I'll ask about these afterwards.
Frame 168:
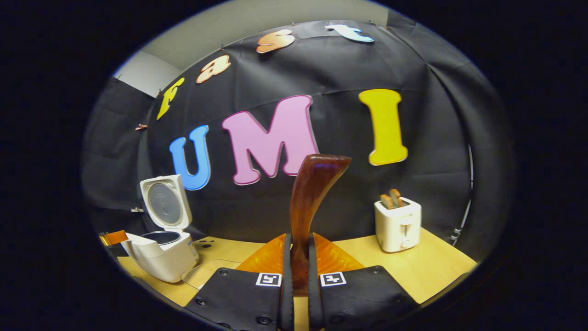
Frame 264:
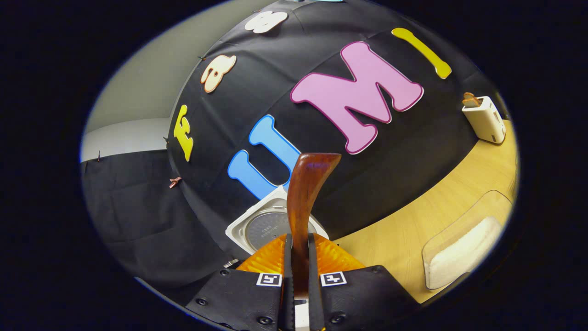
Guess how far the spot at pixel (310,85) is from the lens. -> The range from the camera to the spot at pixel (310,85) is 38.2 centimeters.
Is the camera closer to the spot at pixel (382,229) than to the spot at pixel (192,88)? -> yes
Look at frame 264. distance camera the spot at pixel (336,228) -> Seen from the camera, the spot at pixel (336,228) lies at a depth of 55.5 centimeters.
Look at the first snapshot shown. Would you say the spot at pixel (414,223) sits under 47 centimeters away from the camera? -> yes
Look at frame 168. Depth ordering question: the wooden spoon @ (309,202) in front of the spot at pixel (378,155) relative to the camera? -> yes
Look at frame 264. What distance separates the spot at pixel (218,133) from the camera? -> The scene depth at the spot at pixel (218,133) is 54.5 centimeters.
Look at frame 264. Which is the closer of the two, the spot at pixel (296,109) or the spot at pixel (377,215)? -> When the spot at pixel (296,109) and the spot at pixel (377,215) are compared by distance to the camera, the closer is the spot at pixel (296,109).
